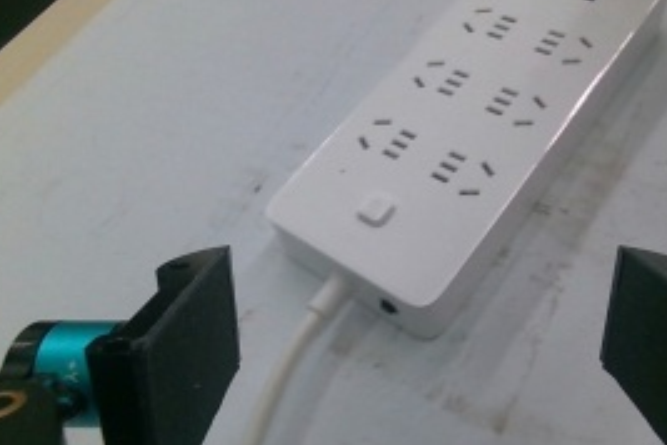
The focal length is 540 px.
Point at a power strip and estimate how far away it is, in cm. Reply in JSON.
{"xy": [405, 201], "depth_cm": 21.9}
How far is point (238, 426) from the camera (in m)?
0.21
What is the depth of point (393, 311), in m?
0.21
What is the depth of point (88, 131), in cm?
32.2
